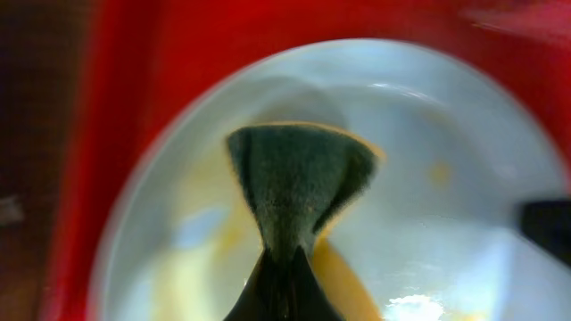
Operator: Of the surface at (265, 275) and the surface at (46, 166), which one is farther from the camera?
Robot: the surface at (46, 166)
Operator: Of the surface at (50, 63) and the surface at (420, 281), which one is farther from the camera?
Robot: the surface at (420, 281)
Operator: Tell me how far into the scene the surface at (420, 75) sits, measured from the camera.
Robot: approximately 12.8 cm
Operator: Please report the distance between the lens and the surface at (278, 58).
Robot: approximately 12.0 cm
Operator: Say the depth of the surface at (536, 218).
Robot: approximately 13.0 cm
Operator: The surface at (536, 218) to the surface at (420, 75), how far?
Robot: approximately 8.4 cm
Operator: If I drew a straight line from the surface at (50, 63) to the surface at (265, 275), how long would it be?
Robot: approximately 11.2 cm
